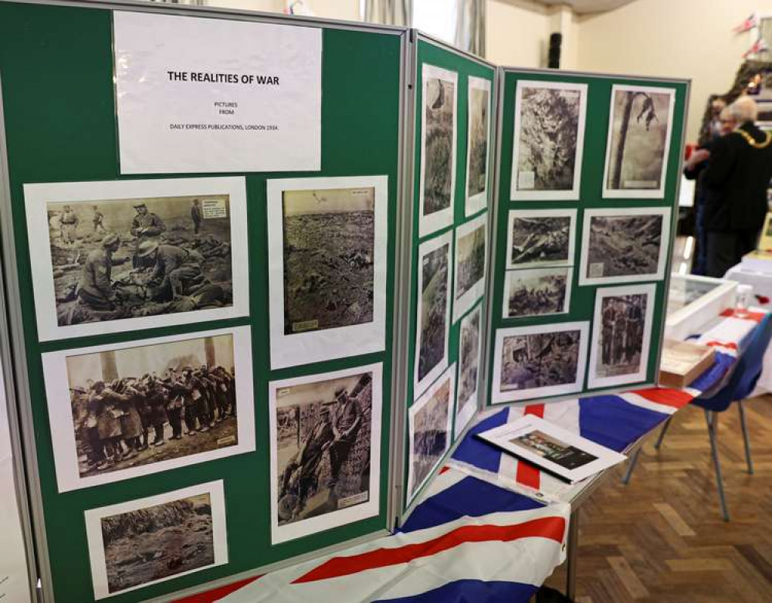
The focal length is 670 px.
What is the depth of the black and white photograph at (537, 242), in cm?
197.5
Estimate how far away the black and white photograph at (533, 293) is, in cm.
201.6
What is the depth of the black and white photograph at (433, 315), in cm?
149.1
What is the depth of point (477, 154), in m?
1.675
